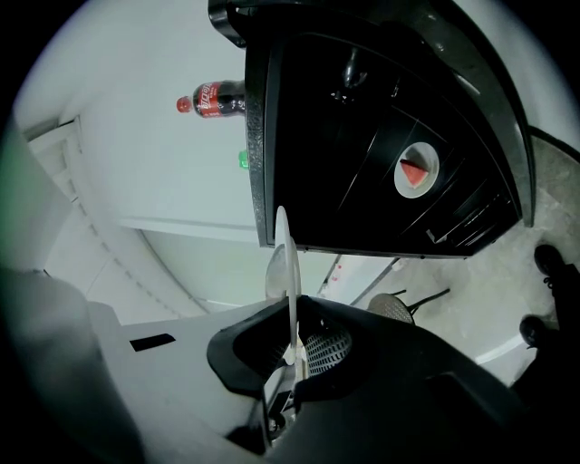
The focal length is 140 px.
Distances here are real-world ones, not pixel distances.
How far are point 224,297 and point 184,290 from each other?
75.9cm

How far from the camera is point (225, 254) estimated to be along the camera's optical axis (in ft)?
3.777

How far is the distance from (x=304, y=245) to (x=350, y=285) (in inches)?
45.14

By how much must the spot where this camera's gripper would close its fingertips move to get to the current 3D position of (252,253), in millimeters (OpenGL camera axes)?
(-367, -139, -1026)

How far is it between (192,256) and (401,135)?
173.0 cm

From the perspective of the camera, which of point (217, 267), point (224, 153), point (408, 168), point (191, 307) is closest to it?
point (408, 168)

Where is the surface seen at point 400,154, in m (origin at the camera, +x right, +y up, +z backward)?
(0.338, 0.249, -0.349)

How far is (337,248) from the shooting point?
1.035 ft

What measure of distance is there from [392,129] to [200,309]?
11.502ft

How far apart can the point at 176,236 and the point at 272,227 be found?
1.290m

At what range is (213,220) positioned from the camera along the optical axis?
2.317 ft

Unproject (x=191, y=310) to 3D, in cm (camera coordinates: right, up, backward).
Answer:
(-197.5, -150.4, -200.7)

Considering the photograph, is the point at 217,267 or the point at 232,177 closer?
the point at 232,177

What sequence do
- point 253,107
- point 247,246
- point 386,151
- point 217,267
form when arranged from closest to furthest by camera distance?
point 253,107
point 386,151
point 247,246
point 217,267

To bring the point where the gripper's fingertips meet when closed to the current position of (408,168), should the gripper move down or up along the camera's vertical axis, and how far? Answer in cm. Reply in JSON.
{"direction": "up", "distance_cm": 19.8}

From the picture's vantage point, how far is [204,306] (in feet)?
7.422

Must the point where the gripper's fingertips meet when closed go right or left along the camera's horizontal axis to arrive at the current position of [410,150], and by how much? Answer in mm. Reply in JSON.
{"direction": "right", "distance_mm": 321}

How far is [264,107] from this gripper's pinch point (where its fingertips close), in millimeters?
168

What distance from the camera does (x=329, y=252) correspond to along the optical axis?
33.1cm

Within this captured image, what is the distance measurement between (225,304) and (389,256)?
98.62 inches

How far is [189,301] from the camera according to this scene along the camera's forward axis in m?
1.939

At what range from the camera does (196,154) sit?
1.488ft

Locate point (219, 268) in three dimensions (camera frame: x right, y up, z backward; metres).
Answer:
(-0.807, -0.400, -1.313)

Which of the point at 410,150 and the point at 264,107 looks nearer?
the point at 264,107

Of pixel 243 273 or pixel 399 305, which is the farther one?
pixel 243 273

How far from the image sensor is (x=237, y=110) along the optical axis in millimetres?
161

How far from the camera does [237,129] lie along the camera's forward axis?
1.322ft
